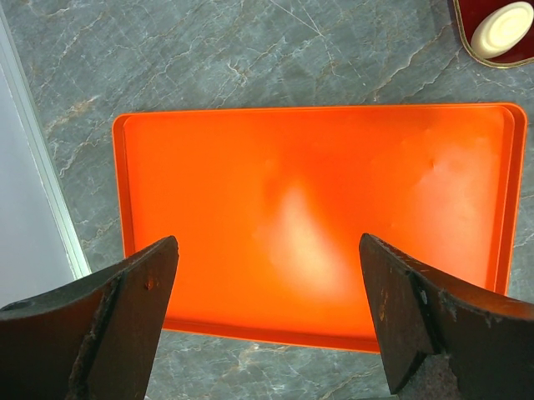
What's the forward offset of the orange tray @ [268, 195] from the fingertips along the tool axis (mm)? About 102 millimetres, forward only.
